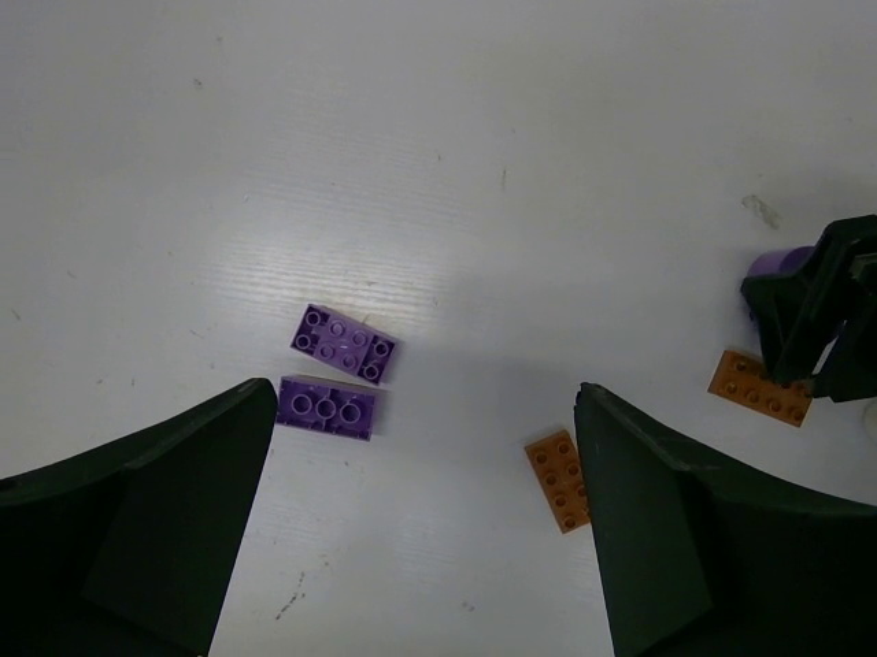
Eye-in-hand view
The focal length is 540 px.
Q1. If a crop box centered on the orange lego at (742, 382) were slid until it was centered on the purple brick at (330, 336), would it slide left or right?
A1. Left.

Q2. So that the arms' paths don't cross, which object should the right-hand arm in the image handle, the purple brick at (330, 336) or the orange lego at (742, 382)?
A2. The orange lego.

